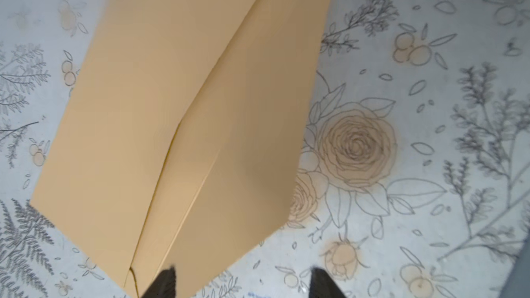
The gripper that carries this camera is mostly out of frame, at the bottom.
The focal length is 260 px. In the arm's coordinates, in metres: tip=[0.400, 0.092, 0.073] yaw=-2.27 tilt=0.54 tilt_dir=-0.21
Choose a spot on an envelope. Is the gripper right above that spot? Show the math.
Envelope: at (168, 175)
Spot straight below the gripper: (270, 231)
Gap right in the picture ≈ -0.064 m
Gap up in the picture ≈ 0.026 m
Picture right, in the arm's axes = (cos(yaw), sin(yaw)) = (cos(-2.27), sin(-2.27)) = (-0.644, -0.765)
Picture up, in the arm's axes = (-sin(yaw), cos(yaw)) = (0.765, -0.644)
Move = gap right × picture right + gap up × picture up = -0.064 × (-0.644, -0.765) + 0.026 × (0.765, -0.644) = (0.061, 0.032) m
New position = tip + move = (0.400, 0.092) + (0.061, 0.032) = (0.461, 0.124) m
Distance to move = √(0.061² + 0.032²) = 0.069 m
Lined up (within 0.02 m)? 0.069 ≥ 0.02, so no
